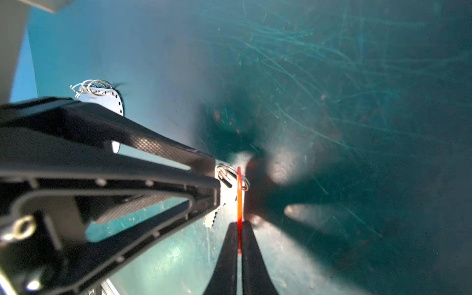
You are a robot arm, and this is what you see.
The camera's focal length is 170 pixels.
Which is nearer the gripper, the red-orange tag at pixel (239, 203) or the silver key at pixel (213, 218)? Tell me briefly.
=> Closest is the red-orange tag.
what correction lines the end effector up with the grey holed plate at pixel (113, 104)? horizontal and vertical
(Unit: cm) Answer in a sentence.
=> Move 14.7 centimetres left and 2.8 centimetres up to align with the grey holed plate at pixel (113, 104).
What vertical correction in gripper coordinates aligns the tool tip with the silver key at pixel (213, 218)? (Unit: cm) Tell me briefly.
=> Shift 2.5 centimetres down.
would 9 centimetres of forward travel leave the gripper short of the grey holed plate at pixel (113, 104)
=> yes
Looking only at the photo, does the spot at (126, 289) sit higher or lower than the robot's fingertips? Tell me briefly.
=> In the photo, the spot at (126, 289) appears lower than the robot's fingertips.
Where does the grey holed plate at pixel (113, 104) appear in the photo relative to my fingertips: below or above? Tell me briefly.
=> In the photo, the grey holed plate at pixel (113, 104) is above the fingertips.
